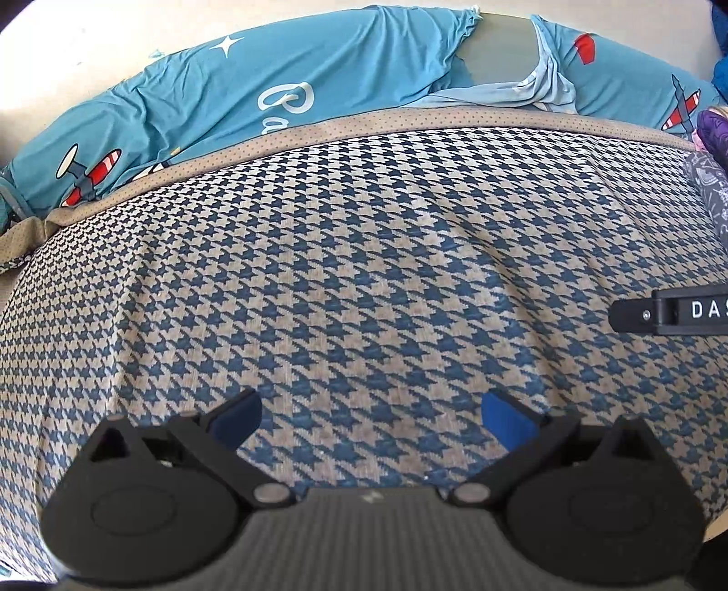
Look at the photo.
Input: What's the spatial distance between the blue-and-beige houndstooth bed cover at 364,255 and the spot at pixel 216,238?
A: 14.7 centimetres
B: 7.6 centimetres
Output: A
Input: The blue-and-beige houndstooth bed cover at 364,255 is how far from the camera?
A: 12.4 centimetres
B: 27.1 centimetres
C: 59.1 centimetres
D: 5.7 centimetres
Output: B
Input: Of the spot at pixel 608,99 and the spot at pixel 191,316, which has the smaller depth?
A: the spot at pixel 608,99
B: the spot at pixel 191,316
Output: B
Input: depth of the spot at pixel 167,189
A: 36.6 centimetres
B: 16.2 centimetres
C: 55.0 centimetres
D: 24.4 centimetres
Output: A
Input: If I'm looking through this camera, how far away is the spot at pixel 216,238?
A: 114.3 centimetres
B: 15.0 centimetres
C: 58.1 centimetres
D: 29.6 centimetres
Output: D
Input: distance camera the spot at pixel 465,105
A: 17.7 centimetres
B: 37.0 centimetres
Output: B
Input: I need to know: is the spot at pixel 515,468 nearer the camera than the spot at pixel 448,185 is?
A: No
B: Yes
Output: B
